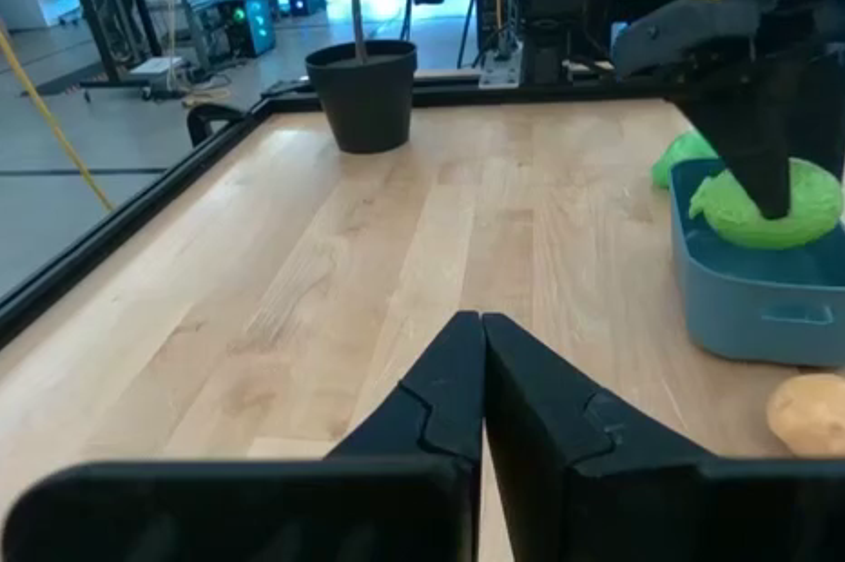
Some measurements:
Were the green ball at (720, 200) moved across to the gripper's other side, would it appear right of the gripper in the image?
no
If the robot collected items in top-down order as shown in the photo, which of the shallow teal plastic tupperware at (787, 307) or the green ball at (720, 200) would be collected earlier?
the green ball
